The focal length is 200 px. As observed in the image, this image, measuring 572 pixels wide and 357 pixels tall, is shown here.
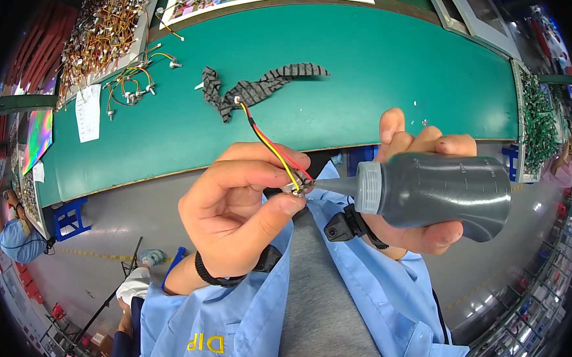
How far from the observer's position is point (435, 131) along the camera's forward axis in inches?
4.08

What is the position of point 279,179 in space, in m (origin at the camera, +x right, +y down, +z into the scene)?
(-0.003, 0.000, 0.113)

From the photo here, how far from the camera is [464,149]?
0.286 ft

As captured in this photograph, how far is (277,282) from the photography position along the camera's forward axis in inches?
7.81

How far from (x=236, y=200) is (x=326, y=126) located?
0.234 meters

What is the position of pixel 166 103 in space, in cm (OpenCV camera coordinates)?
(-22.9, -14.6, 31.5)

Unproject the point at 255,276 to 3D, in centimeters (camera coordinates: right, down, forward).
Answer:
(-3.9, 12.5, 23.3)

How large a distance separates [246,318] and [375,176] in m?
0.177

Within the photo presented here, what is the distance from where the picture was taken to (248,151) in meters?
0.129

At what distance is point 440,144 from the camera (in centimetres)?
9.0

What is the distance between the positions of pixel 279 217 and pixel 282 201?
0.010 meters

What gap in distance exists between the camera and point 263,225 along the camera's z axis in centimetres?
12.3

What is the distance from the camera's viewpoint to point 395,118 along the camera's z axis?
13.0 centimetres

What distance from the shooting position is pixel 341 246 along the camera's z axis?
0.258 metres

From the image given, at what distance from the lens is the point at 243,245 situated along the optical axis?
127mm

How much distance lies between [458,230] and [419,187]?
0.033 m
